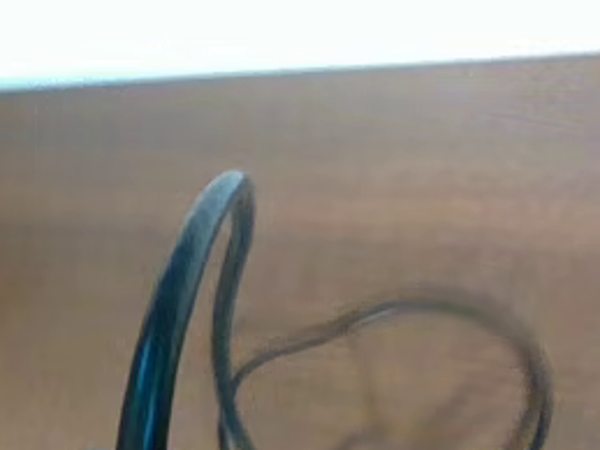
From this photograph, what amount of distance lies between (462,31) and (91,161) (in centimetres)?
32.6

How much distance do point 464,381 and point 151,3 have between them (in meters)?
0.36

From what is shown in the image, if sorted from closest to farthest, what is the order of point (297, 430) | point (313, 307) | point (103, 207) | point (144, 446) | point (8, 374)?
point (144, 446) → point (297, 430) → point (313, 307) → point (8, 374) → point (103, 207)

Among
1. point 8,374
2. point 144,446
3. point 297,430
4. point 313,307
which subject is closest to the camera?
point 144,446

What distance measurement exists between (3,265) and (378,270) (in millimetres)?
337

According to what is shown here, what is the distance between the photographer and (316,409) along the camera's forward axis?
509 millimetres

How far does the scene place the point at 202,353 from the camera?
55.1 cm

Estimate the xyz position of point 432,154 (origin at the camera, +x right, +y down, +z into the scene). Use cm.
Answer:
(8.9, -5.0, 56.7)

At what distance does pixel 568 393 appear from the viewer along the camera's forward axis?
1.552ft

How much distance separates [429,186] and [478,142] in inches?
1.76

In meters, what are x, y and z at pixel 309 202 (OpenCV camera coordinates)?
(0.004, -0.016, 0.580)

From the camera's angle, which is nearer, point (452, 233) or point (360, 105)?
point (452, 233)

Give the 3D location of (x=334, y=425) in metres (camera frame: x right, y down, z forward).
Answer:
(0.020, 0.129, 0.501)

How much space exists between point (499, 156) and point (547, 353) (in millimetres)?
139

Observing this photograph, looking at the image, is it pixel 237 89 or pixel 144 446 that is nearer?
pixel 144 446

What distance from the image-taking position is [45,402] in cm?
57.1

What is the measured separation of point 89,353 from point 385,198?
25.6 cm

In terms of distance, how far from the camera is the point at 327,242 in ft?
1.84

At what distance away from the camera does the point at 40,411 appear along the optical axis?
569 millimetres

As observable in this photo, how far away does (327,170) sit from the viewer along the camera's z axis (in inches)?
23.13

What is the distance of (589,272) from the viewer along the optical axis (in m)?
0.50

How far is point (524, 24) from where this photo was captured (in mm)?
554

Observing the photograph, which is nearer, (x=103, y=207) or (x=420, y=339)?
(x=420, y=339)
